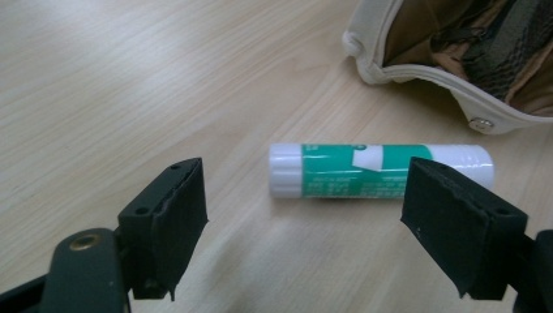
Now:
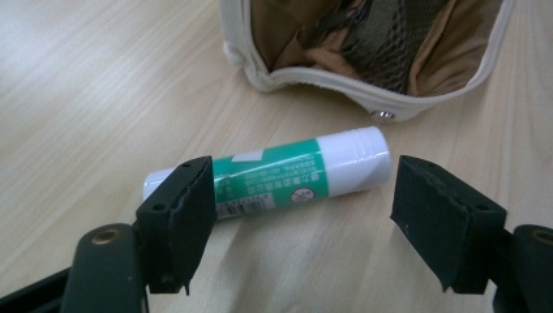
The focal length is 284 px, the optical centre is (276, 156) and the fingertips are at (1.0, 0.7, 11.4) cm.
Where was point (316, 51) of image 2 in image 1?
[441, 55]
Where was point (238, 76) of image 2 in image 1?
[343, 65]
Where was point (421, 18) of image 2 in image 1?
[529, 50]
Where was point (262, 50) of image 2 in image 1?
[390, 45]
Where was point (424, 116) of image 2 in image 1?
[510, 137]
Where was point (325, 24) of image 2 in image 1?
[445, 36]
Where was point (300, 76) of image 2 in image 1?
[421, 73]
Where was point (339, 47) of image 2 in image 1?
[460, 57]
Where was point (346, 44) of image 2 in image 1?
[468, 56]
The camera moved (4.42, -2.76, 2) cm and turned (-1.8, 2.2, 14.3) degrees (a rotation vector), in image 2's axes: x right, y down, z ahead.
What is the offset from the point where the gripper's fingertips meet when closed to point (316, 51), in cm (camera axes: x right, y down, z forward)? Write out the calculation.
Match in image 1: (441, 55)
Lens distortion: small
Without the rotation = (441, 55) rotated by (1.8, -2.2, -14.3) degrees = (398, 11)
Shift in x = 398 - 316 = 82 px
Pixels from centre = 398 - 276 = 122 px
Depth = (focal length × move right - pixels from centre × move ahead) / shift = (284 × 4.42 - 122 × 2) / 82 = (1255.28 - 244) / 82 = 1011.28 / 82 = 12.3 cm
Right of the camera = (x - centre x) × depth / focal length = (316 - 276) × 12.3 / 284 = 1.7 cm
Down from the camera = (y - centre y) × depth / focal length = (51 - 156) × 12.3 / 284 = -4.5 cm
From the fingertips = (right, down, depth) - fingertips = (1.7, -4.5, 12.3) - (1.0, 0.7, 11.4) = (0.7, -5.2, 0.9) cm
Is that point where the fingertips would close? no
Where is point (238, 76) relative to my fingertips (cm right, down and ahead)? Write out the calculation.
Match in image 1: (343, 65)
Lens distortion: small
Without the rotation = (343, 65) rotated by (1.8, -2.2, -14.3) degrees = (307, 43)
Shift in x = 307 - 238 = 69 px
Pixels from centre = 307 - 276 = 31 px
Depth = (focal length × move right - pixels from centre × move ahead) / shift = (284 × 4.42 - 31 × 2) / 69 = (1255.28 - 62) / 69 = 1193.28 / 69 = 17.3 cm
Right of the camera = (x - centre x) × depth / focal length = (238 - 276) × 17.3 / 284 = -2.3 cm
Down from the camera = (y - centre y) × depth / focal length = (76 - 156) × 17.3 / 284 = -4.9 cm
From the fingertips = (right, down, depth) - fingertips = (-2.3, -4.9, 17.3) - (1.0, 0.7, 11.4) = (-3.3, -5.6, 5.9) cm
Is that point where the fingertips would close? no
